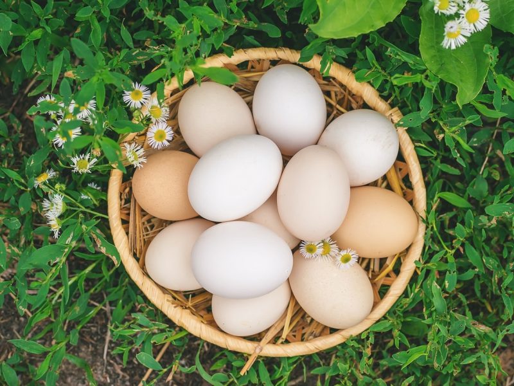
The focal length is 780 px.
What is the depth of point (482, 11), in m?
0.431
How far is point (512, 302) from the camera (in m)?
0.482
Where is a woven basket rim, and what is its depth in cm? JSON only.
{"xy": [290, 346], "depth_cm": 49.2}
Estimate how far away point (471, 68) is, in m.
0.453
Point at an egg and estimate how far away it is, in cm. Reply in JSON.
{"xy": [240, 260], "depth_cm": 45.2}
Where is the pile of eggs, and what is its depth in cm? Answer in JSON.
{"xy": [273, 203], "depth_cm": 49.6}
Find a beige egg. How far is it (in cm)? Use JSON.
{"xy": [313, 193], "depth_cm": 45.4}
